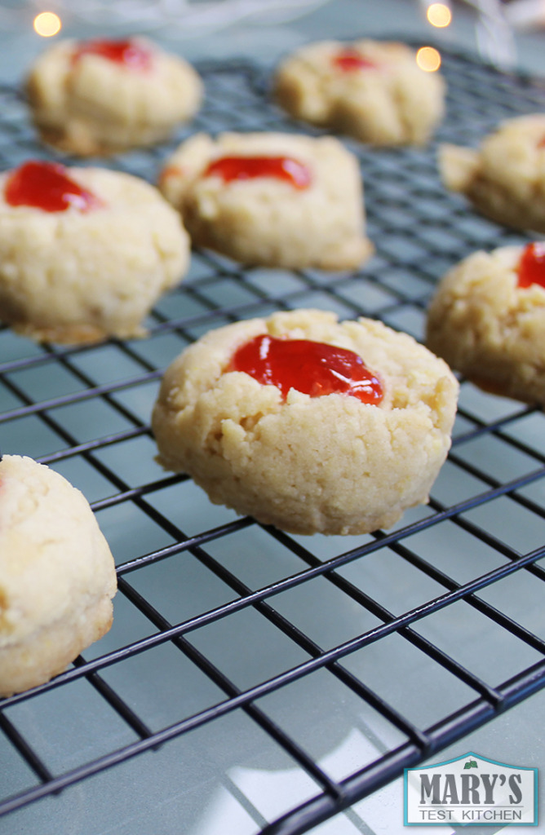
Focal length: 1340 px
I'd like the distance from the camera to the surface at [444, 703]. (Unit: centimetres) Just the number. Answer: 19.2
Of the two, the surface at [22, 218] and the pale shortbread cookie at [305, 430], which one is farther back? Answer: surface at [22, 218]
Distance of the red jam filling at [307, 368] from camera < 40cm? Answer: yep
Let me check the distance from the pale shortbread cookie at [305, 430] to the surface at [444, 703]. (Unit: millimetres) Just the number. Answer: 45
